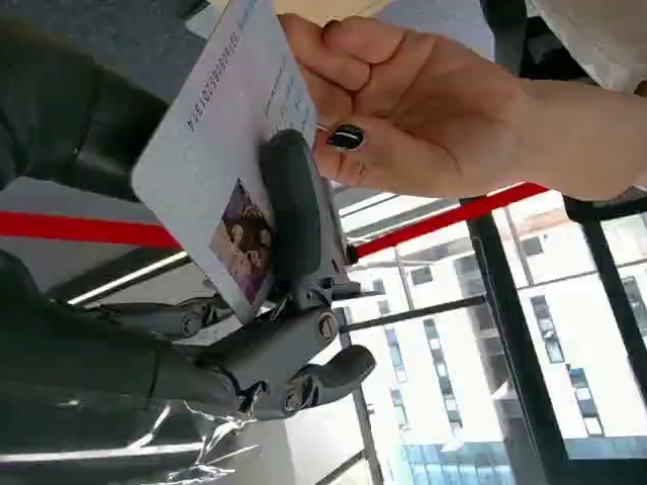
The nearer to the camera, of point (639, 256) and point (413, 378), is point (639, 256).
Comparing how far point (459, 304) and point (556, 371) are from the camera, the farther is point (459, 304).
Looking at point (76, 30) and point (549, 465), the camera sits closer to point (76, 30).
The range from the camera to point (132, 73) is 6 feet.
As the crow flies, point (639, 256) to point (413, 378) is 6 feet.
